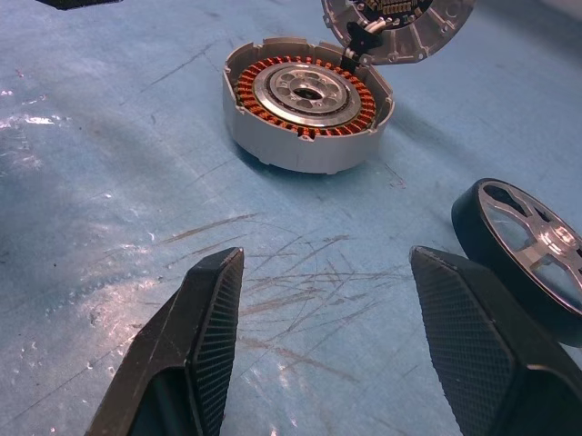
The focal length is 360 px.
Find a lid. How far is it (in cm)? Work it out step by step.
Pixel: (409, 31)
Endpoints: (333, 32), (456, 32)
Apparent span = 456 - 333 = 123 px
Physical span ≈ 7.1 cm
Depth = focal length * physical span / apparent span = 360 * 7.1 / 123 = 20.8 cm
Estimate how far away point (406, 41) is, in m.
0.20
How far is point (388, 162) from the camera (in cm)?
21.8
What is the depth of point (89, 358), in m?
0.13
